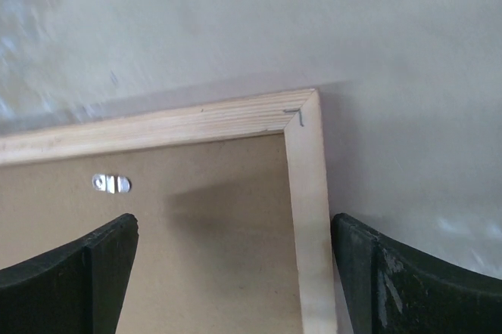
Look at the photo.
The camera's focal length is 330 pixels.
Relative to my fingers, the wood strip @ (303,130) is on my right.
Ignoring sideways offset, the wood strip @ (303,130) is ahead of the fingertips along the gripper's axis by 2.5cm.
